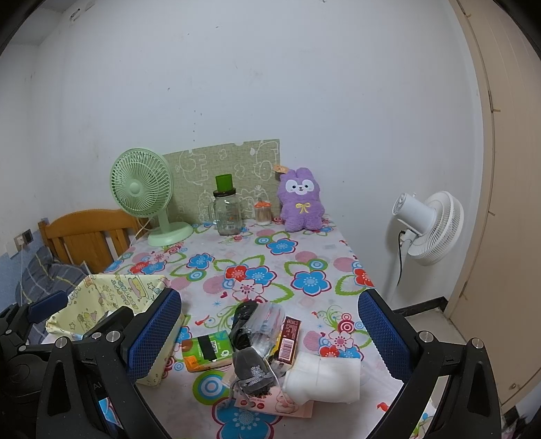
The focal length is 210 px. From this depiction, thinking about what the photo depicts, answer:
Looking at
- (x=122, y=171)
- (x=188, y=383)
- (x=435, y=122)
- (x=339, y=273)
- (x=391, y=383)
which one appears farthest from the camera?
(x=435, y=122)

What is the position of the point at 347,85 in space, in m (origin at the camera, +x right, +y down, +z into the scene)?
(0.276, -0.488, 0.629)

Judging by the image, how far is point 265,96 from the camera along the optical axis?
2.137 feet

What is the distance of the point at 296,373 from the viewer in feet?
0.65

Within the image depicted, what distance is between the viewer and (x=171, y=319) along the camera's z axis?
0.295 ft

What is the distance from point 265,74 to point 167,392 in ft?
2.83

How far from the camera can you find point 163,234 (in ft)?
2.19

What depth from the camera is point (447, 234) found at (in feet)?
1.65

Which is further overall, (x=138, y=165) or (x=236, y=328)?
(x=138, y=165)

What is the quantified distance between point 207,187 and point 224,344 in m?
0.61

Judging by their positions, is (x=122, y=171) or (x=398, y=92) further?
(x=398, y=92)

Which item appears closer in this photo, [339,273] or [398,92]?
[339,273]

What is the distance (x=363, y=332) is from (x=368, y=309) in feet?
0.79

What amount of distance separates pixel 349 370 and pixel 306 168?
2.110ft

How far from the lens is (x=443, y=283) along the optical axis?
94.4 centimetres

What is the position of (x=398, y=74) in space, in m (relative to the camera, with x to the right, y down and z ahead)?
(0.509, -0.589, 0.591)

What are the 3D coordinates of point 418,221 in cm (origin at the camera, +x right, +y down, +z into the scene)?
(50.8, 0.0, 60.9)

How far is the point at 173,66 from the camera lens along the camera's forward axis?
23.21 inches

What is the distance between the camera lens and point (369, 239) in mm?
835

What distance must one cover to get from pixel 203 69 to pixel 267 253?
0.67 metres

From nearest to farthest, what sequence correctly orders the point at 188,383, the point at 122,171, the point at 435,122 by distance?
the point at 188,383 < the point at 122,171 < the point at 435,122

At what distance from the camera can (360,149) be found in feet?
2.34

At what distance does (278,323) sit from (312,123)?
642 mm
